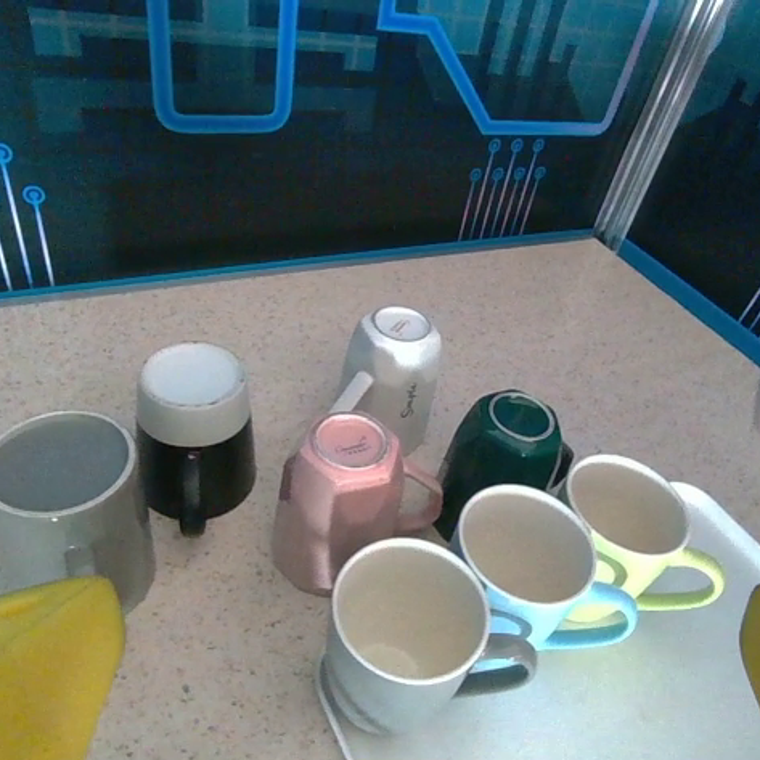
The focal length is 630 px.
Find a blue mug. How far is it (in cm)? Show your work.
Pixel: (523, 542)
Opposite edges: (488, 488), (590, 646)
Apparent span = √((590 - 488)² + (646 - 488)²) = 188 px
Real span ≈ 11.3 cm
Distance from the camera = focal length × real span / apparent span = 630 × 11.3 / 188 = 37.9 cm
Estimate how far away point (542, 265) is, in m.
0.847
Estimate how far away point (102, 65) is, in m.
0.528
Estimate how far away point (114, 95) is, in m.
0.548
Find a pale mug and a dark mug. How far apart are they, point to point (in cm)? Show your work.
Pale mug: at (633, 513), depth ≈ 42.4 cm
Dark mug: at (193, 441), depth ≈ 40.3 cm
Offset across the image ≈ 29.6 cm
Depth offset = 42.4 - 40.3 = 2.1 cm
Total distance = √(offset across the image² + depth offset²) = √(29.6² + 2.1²) = 29.7 cm
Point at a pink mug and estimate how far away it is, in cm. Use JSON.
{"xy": [341, 498], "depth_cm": 36.7}
